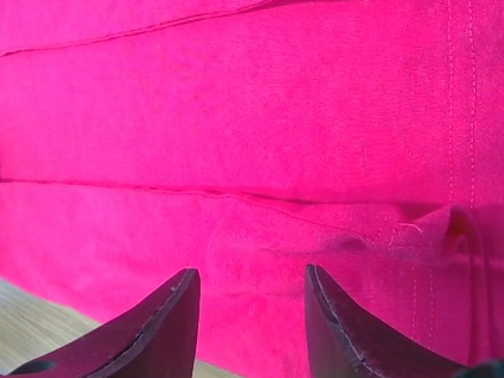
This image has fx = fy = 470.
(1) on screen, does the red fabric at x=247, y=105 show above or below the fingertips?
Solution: above
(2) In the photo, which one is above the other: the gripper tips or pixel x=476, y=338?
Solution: the gripper tips
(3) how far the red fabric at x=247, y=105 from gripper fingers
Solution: approx. 0.089 m
